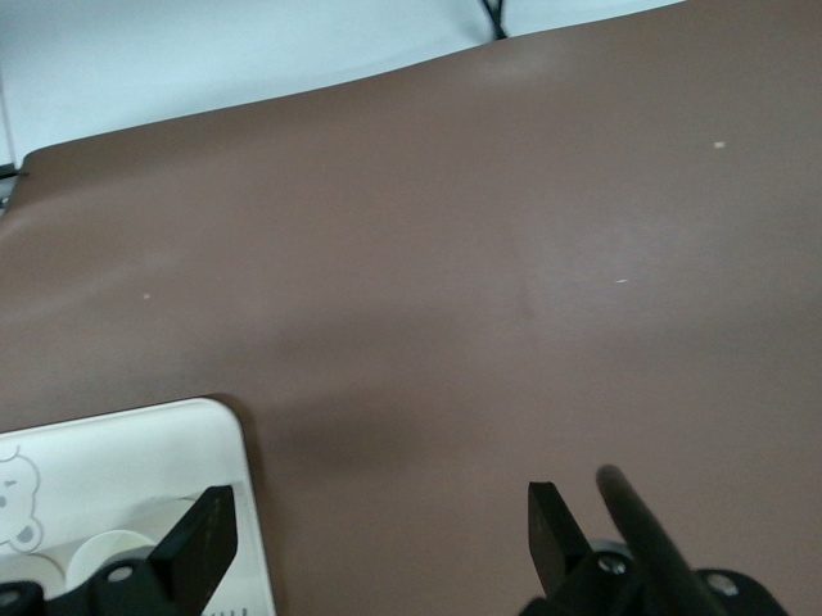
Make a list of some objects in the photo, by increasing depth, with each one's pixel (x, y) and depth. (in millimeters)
1. white round cup: [156, 524], 405 mm
2. white round cup: [111, 546], 408 mm
3. white tray: [66, 485], 411 mm
4. white round cup: [41, 570], 413 mm

